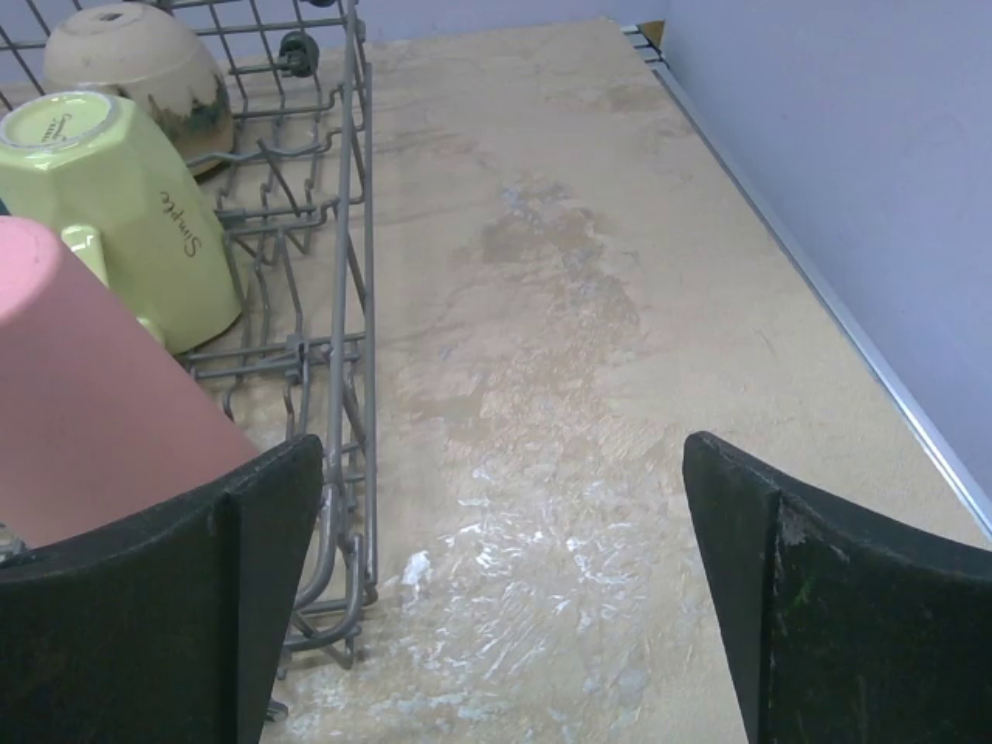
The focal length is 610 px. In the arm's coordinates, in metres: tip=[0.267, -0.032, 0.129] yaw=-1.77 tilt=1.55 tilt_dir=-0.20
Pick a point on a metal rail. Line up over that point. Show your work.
Metal rail: pixel (851, 329)
Going straight down, the gripper lands at: (514, 606)
Gap right in the picture ≈ 0.198 m
Gap up in the picture ≈ 0.157 m
Picture right, in the arm's axes = (cos(yaw), sin(yaw)) = (cos(-1.77), sin(-1.77)) = (-0.198, -0.980)
Picture up, in the arm's axes = (-sin(yaw), cos(yaw)) = (0.980, -0.198)
Move = gap right × picture right + gap up × picture up = 0.198 × (-0.198, -0.980) + 0.157 × (0.980, -0.198) = (0.115, -0.225) m
Target = tip + move = (0.267, -0.032) + (0.115, -0.225) = (0.382, -0.257) m
Distance to move = √(0.115² + (-0.225)²) = 0.253 m
Already lined up (within 0.02 m)? 0.253 ≥ 0.02, so no
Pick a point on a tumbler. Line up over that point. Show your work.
Tumbler: pixel (93, 388)
Going straight down, the gripper lands at: (514, 606)
Gap right in the picture ≈ -0.122 m
Gap up in the picture ≈ 0.029 m
Picture right, in the arm's axes = (cos(yaw), sin(yaw)) = (cos(-1.77), sin(-1.77)) = (-0.198, -0.980)
Picture up, in the arm's axes = (-sin(yaw), cos(yaw)) = (0.980, -0.198)
Move = gap right × picture right + gap up × picture up = -0.122 × (-0.198, -0.980) + 0.029 × (0.980, -0.198) = (0.053, 0.114) m
Target = tip + move = (0.267, -0.032) + (0.053, 0.114) = (0.320, 0.082) m
Distance to move = √(0.053² + 0.114²) = 0.126 m
Already lined up (within 0.02 m)? 0.126 ≥ 0.02, so no
